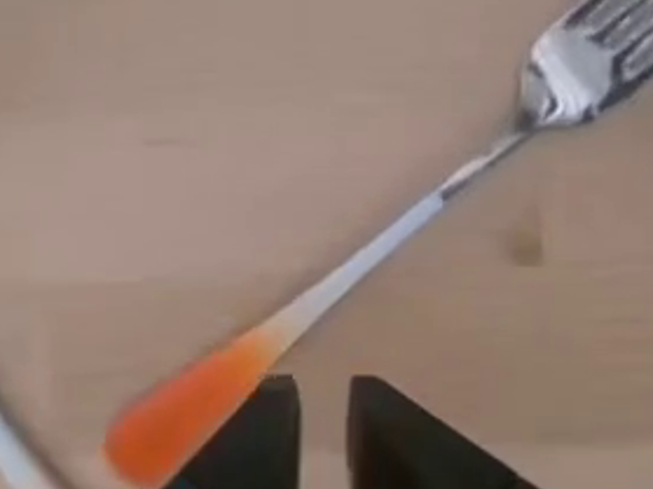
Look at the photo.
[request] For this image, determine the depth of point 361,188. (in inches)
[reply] It's roughly 7 in from the lens.
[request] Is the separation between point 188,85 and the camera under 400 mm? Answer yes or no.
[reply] yes
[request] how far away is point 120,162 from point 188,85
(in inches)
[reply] Looks like 1 in.
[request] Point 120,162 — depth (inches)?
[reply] Looks like 7 in.
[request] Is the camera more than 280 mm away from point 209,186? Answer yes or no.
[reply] no
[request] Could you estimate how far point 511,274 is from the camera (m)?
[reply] Roughly 0.18 m.
